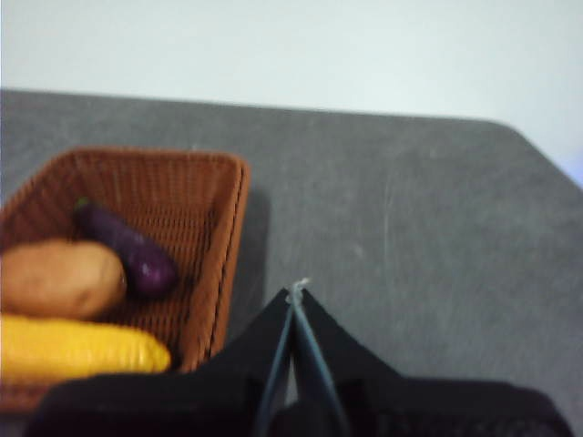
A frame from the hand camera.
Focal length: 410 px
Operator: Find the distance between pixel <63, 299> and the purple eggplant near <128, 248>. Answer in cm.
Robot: 6.1 cm
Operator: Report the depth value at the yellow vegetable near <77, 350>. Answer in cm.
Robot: 24.4 cm
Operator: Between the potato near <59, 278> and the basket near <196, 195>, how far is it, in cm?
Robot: 19.2 cm
